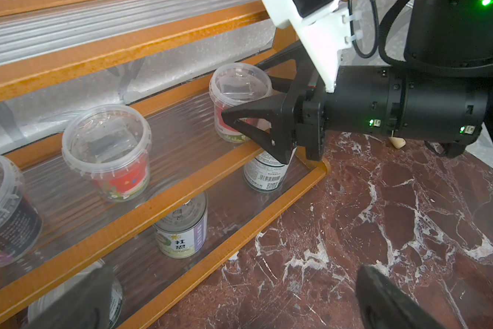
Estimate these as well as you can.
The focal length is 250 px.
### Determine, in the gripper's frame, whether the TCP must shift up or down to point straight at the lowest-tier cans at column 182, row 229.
Down

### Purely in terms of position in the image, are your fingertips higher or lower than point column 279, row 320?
Higher

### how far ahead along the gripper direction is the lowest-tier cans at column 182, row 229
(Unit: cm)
15.2cm

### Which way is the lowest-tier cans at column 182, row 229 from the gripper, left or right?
Left

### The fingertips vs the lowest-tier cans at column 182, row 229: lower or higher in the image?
Lower

